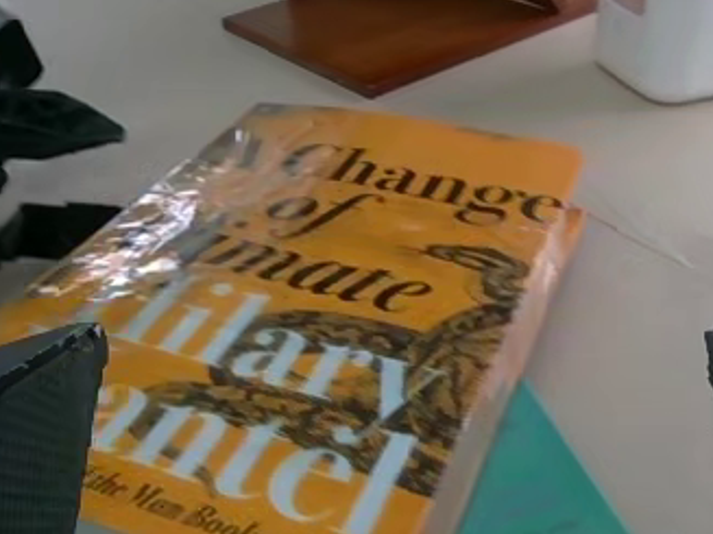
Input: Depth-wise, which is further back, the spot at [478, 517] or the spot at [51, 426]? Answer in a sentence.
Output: Of the spot at [478, 517] and the spot at [51, 426], the one with the larger depth is the spot at [478, 517].
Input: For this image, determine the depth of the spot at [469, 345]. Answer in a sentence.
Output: The distance between the lens and the spot at [469, 345] is 27.6 centimetres.
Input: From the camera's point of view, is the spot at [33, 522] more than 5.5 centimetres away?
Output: yes
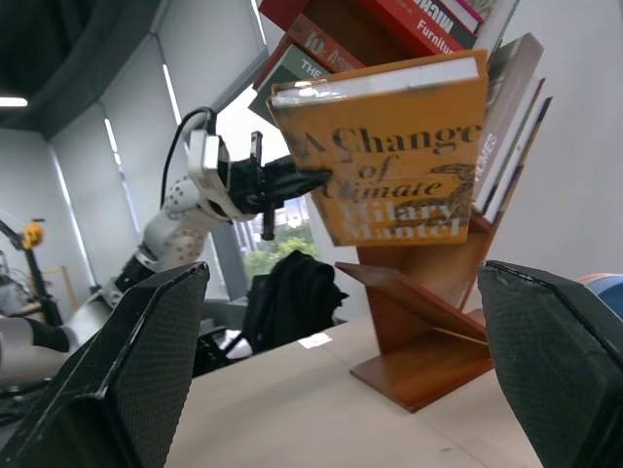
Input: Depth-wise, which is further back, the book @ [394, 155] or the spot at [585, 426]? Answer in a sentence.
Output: Of the book @ [394, 155] and the spot at [585, 426], the one with the larger depth is the book @ [394, 155].
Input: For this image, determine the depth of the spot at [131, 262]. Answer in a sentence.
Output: The distance between the lens and the spot at [131, 262] is 45.6 centimetres.
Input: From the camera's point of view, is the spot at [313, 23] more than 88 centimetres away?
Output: no
